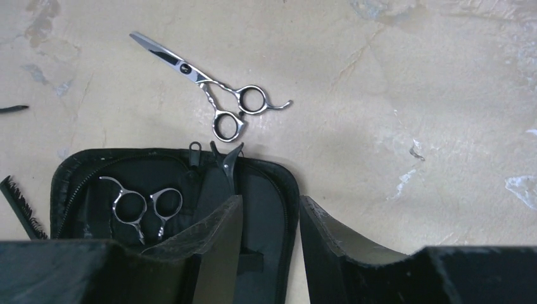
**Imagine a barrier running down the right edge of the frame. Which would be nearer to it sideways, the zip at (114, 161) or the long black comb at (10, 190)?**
The zip

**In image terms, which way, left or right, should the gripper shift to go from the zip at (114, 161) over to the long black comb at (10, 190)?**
Left

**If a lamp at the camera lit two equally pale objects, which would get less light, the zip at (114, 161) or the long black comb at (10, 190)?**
The long black comb

